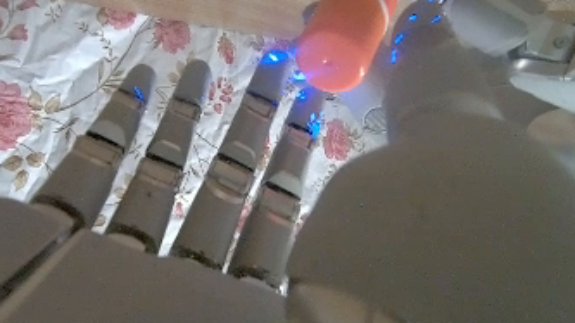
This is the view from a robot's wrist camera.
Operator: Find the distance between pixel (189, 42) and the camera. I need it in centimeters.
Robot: 59.0
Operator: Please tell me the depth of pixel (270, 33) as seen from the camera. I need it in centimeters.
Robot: 67.4
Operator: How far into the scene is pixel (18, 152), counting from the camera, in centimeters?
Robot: 43.5
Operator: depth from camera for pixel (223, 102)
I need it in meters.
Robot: 0.629
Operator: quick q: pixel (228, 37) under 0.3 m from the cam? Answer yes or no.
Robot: No
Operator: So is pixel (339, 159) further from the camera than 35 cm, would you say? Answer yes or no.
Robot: Yes
